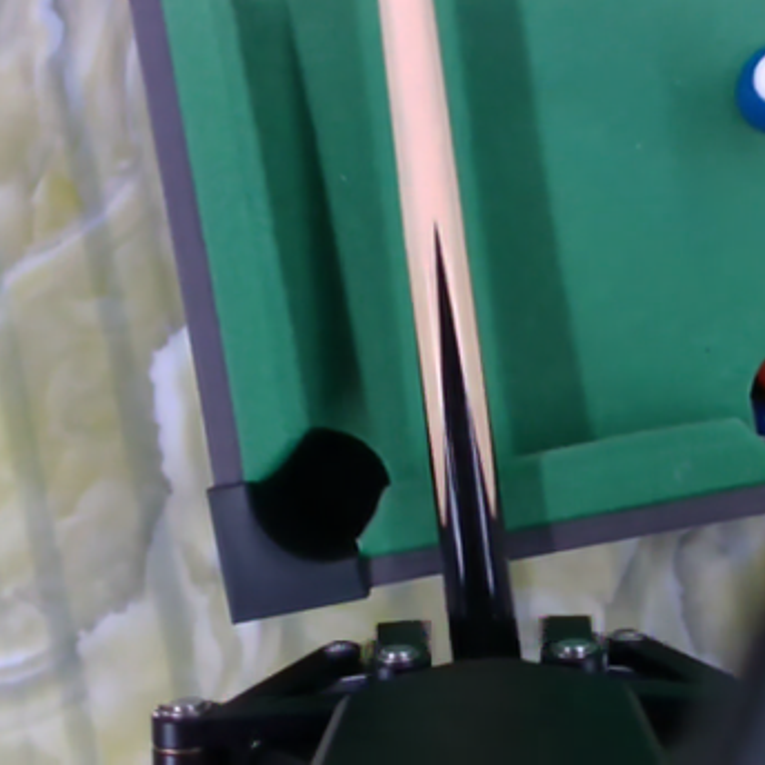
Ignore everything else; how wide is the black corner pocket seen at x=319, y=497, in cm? Something like 4 cm.
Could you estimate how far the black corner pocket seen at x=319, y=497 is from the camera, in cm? About 29 cm.
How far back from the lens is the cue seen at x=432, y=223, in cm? I'd say 26 cm.
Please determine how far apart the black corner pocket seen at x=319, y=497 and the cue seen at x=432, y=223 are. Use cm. Around 9 cm, point to point.
